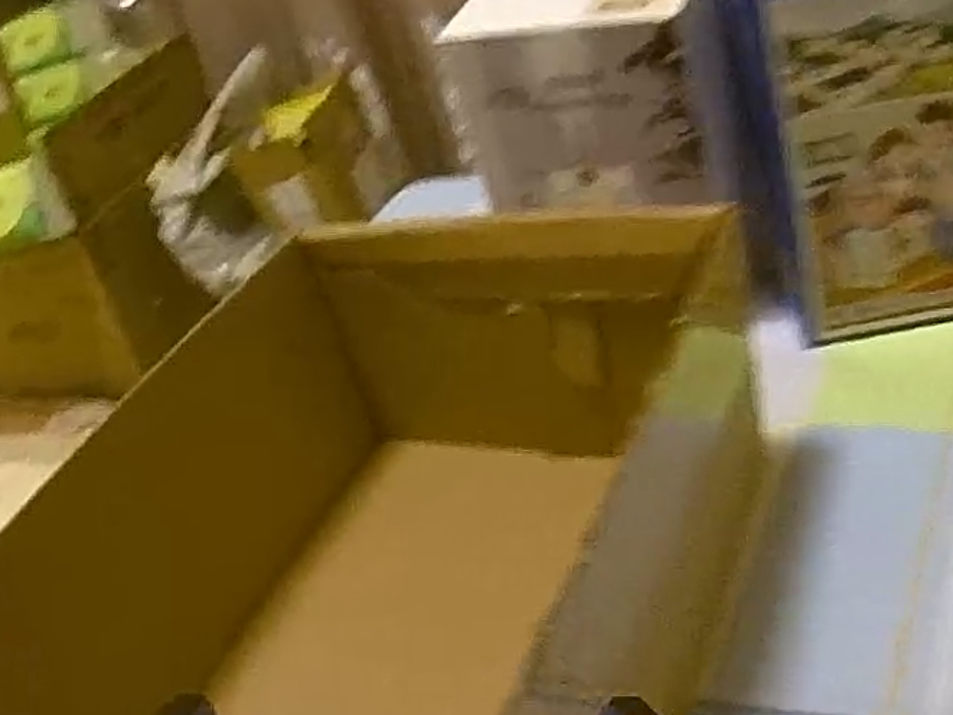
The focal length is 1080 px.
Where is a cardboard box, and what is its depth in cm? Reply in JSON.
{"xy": [444, 487], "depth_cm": 52.9}
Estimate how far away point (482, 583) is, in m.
0.469
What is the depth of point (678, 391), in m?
0.341
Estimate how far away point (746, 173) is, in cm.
52.0
